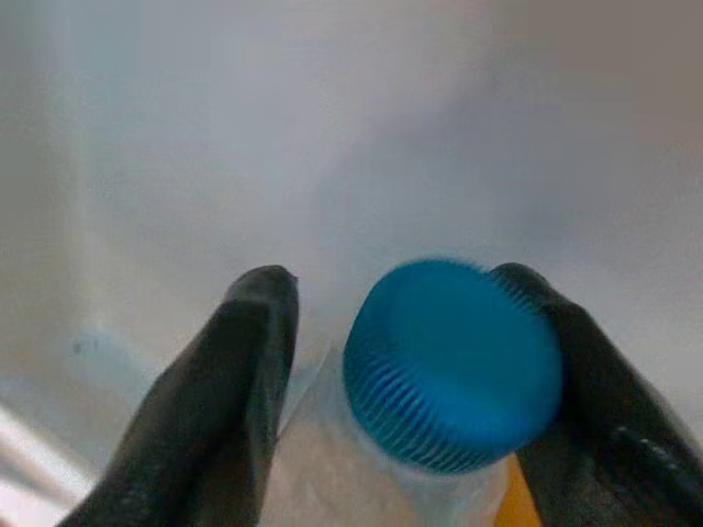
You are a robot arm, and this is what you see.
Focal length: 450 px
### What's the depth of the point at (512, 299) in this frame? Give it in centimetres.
From the lens, the point at (512, 299) is about 7.2 centimetres away.

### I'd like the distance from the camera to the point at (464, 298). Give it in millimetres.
From the lens, the point at (464, 298) is about 71 millimetres away.

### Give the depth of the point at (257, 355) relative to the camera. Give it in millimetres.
Seen from the camera, the point at (257, 355) lies at a depth of 68 millimetres.

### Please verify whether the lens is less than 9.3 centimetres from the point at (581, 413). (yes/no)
Yes

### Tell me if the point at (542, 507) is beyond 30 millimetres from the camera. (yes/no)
Yes

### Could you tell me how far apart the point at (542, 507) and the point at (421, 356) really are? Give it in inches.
Taking depth into account, the point at (542, 507) and the point at (421, 356) are 1.5 inches apart.

